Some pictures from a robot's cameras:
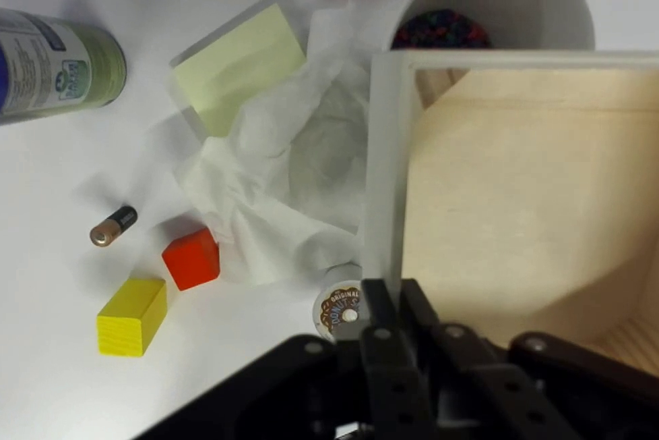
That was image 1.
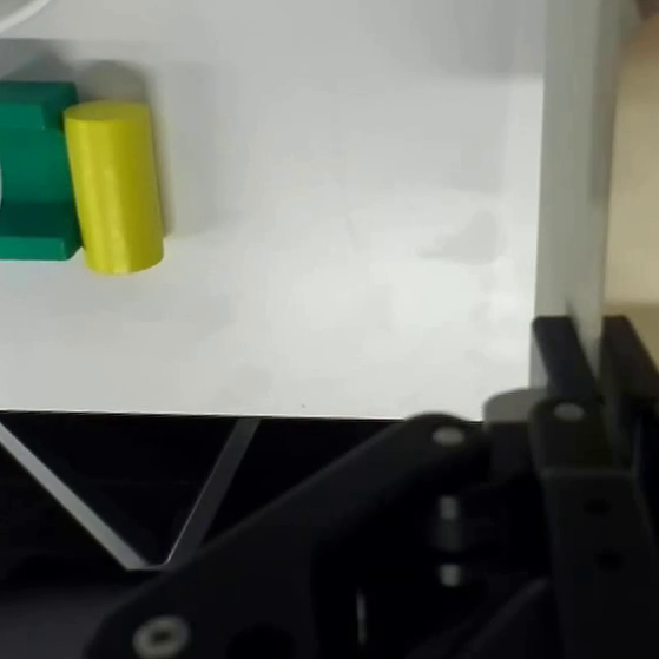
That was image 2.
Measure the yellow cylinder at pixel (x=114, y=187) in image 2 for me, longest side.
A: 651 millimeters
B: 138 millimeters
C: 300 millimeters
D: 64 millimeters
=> D
